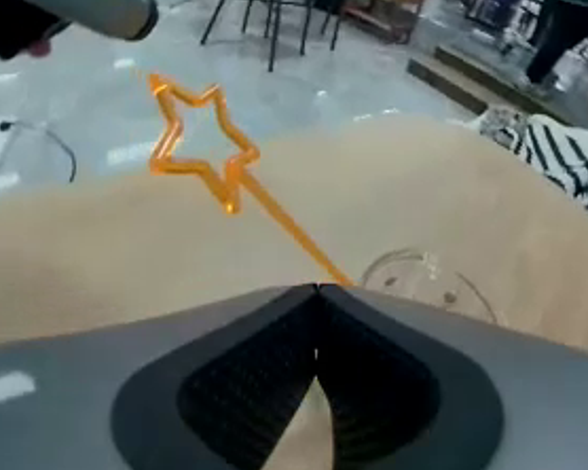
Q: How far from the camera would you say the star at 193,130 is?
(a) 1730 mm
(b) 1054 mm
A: (b) 1054 mm
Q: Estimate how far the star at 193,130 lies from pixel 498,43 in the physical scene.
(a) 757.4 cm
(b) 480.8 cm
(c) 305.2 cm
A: (c) 305.2 cm
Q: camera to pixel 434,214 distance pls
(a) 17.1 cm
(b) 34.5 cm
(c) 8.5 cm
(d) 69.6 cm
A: (b) 34.5 cm
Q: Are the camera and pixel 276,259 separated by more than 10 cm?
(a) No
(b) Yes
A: (b) Yes
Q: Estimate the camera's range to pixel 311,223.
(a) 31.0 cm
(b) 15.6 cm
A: (a) 31.0 cm
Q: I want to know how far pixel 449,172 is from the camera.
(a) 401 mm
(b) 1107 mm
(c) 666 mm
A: (a) 401 mm
